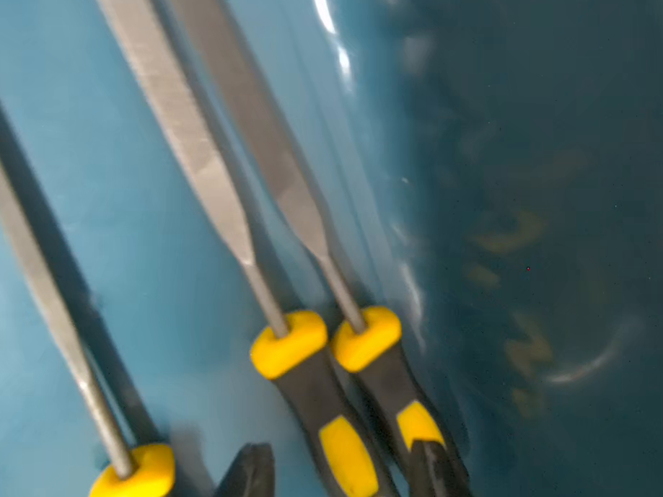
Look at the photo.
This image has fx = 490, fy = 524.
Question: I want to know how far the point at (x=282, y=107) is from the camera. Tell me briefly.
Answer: Estimated at 9.5 cm.

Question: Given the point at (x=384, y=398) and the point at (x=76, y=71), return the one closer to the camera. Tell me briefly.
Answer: It's the point at (x=76, y=71).

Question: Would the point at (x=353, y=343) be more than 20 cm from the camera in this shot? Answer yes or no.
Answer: No.

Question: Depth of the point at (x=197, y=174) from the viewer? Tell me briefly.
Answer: Its depth is about 9.3 cm.

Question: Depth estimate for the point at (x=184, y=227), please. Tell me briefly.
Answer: It's about 9.8 cm away.

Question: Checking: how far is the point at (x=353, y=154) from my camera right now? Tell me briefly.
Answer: About 10.4 cm.

